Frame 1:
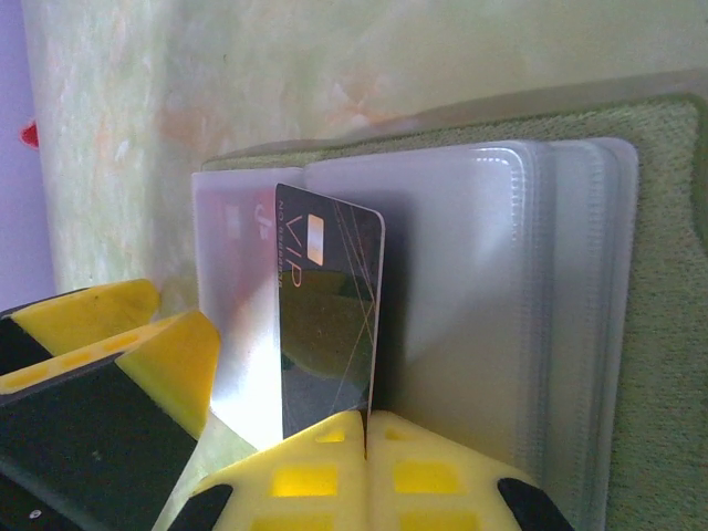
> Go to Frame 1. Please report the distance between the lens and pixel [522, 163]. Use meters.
0.071
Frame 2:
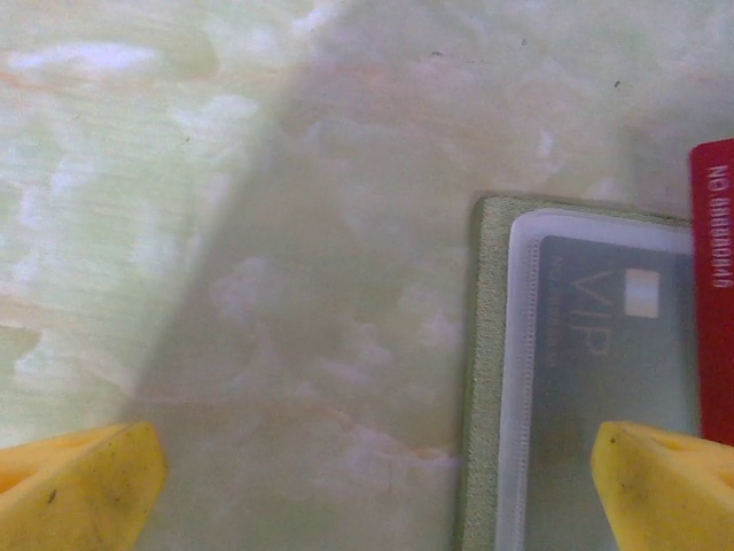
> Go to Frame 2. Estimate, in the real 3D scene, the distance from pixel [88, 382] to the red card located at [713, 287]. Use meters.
0.143
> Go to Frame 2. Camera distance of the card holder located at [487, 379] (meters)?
0.107
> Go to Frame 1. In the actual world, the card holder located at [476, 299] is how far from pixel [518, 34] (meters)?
0.049
